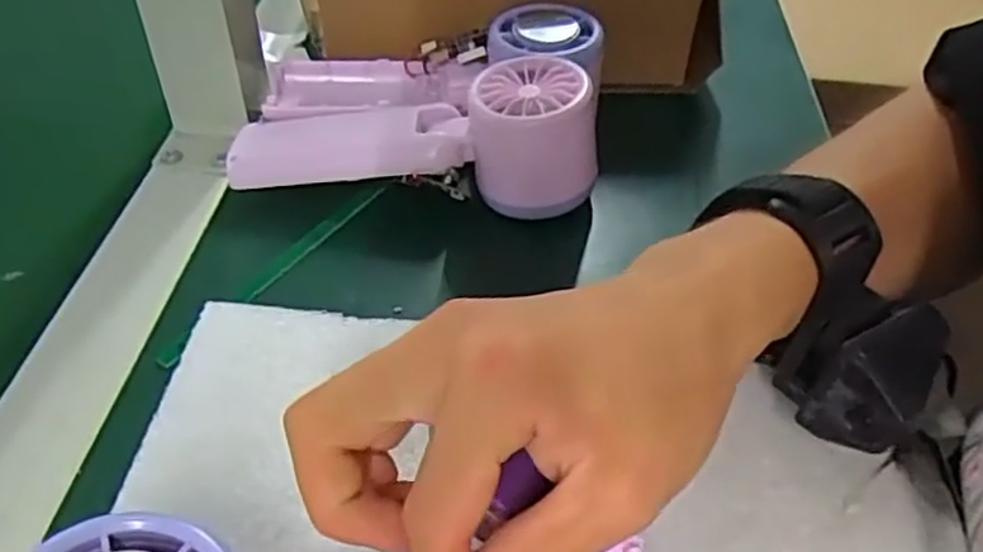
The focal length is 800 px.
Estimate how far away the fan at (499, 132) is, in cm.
36.6
